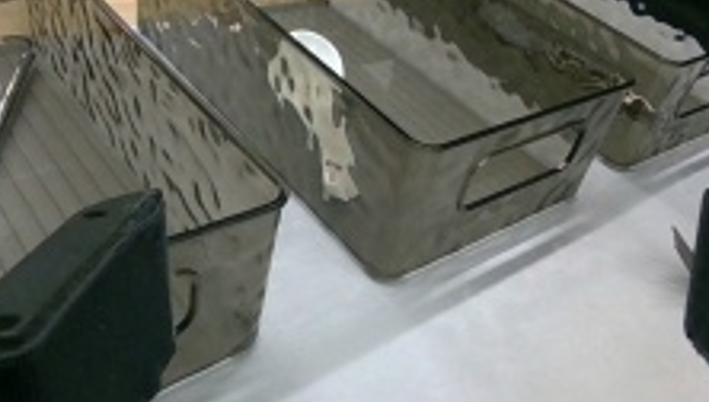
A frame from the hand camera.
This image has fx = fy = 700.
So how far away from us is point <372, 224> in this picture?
299 millimeters from the camera.
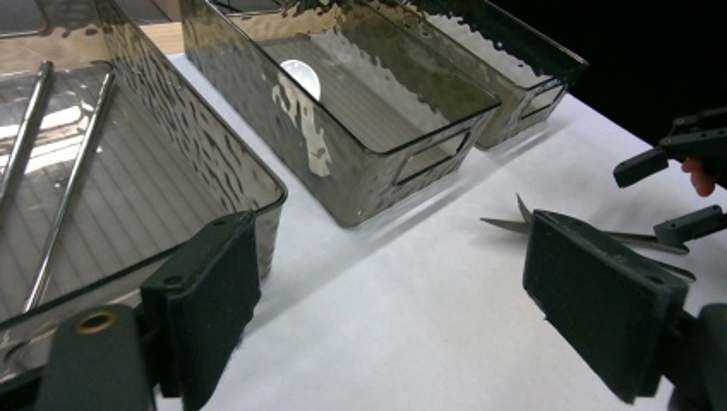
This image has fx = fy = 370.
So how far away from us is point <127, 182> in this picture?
251 millimeters from the camera.
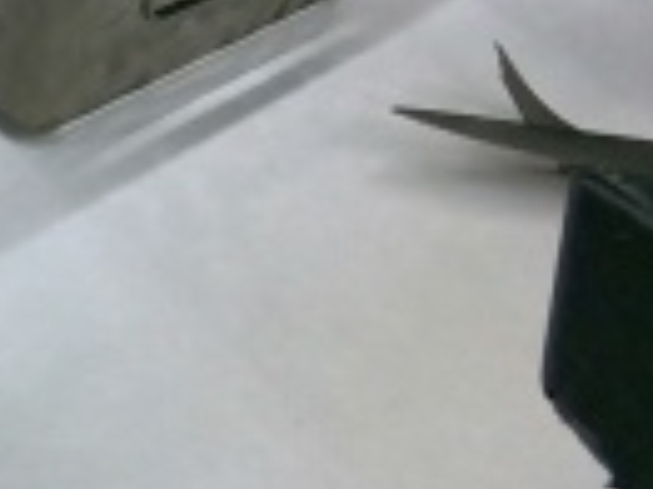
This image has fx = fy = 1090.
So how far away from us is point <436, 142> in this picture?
347 millimeters from the camera.
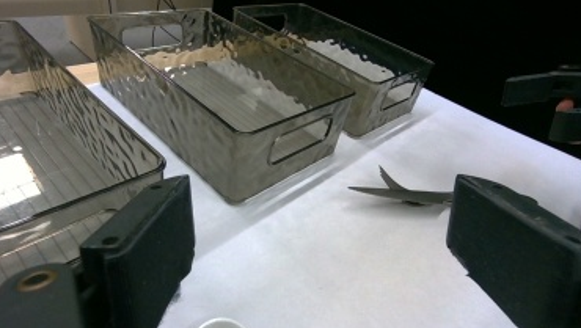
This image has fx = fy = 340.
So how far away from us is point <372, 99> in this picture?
390 millimeters from the camera.
